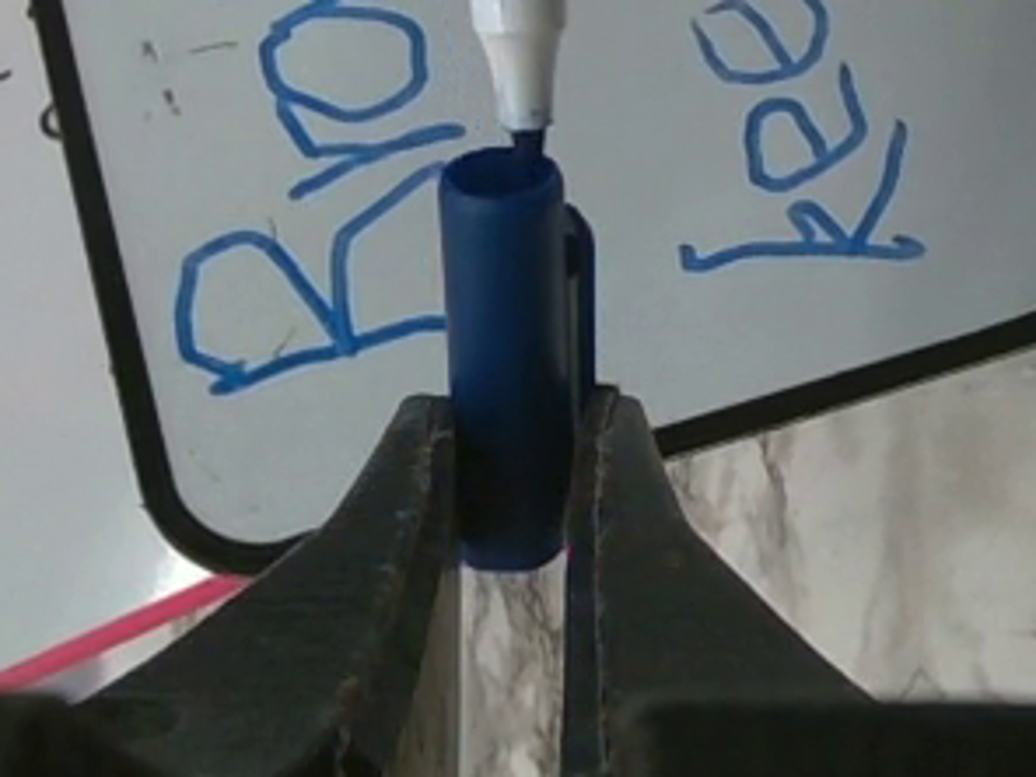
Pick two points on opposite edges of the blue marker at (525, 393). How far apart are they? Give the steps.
Physical span ≈ 3.8 cm
Edge pixels: (511, 149), (536, 565)
Span in the image = √((536 − 511)² + (565 − 149)²) = 417 px
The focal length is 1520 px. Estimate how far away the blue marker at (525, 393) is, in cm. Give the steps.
Distance = focal length × physical span ÷ span in the image = 1520 × 3.8 ÷ 417 = 13.9 cm
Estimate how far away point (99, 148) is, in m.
0.28
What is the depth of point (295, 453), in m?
0.26
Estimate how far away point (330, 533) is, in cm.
10.4
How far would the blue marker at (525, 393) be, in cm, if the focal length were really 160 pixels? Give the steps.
Distance = focal length × physical span ÷ span in the image = 160 × 3.8 ÷ 417 = 1.5 cm
